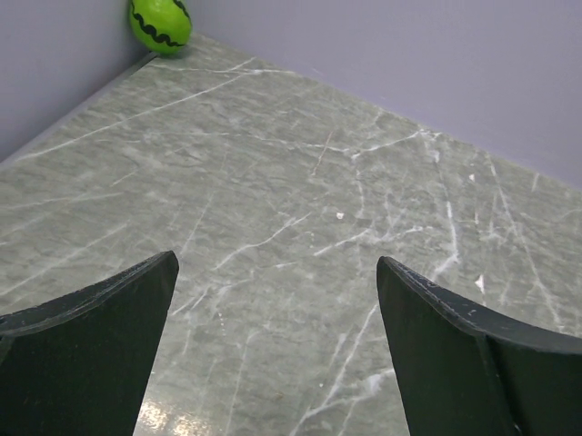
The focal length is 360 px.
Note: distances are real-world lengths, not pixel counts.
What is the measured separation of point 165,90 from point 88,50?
100 mm

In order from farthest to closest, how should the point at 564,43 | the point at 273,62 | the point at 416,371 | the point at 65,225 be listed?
the point at 273,62 → the point at 564,43 → the point at 65,225 → the point at 416,371

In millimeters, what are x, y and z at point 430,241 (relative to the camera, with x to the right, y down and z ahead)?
(168, 25, 425)

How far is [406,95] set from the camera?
574 millimetres

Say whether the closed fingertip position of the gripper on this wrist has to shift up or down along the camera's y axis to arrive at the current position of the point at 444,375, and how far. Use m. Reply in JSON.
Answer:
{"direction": "down", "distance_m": 0.020}

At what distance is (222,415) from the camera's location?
258mm

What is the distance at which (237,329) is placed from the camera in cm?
30.0

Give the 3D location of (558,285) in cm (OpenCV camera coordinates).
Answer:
(33.1, 8.1, 43.3)

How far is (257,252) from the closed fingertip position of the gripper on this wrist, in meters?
0.206

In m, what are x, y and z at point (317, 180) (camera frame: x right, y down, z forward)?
(0.035, -0.049, 0.441)

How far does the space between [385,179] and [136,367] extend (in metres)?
0.416

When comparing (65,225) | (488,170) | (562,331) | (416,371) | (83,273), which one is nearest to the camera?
(416,371)

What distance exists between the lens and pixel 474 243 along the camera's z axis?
0.441 meters

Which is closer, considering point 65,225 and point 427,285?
point 427,285

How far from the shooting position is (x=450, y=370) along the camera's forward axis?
81 mm

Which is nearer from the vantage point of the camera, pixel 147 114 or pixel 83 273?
pixel 83 273

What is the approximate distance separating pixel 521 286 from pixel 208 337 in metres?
0.363

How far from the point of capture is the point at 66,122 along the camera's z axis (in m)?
0.399

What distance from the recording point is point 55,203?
33.0 centimetres

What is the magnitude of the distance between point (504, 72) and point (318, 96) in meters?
0.269

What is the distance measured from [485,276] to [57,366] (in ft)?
1.434

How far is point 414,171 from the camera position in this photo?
50.4cm

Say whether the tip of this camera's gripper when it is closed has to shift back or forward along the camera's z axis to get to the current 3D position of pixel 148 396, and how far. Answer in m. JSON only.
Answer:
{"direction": "forward", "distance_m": 0.104}

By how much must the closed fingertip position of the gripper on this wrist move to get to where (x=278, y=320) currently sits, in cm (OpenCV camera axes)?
(-0.4, 7.1, 16.5)

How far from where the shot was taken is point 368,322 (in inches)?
13.22

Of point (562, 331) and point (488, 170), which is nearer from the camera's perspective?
point (562, 331)

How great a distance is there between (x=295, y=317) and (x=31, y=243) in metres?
0.236
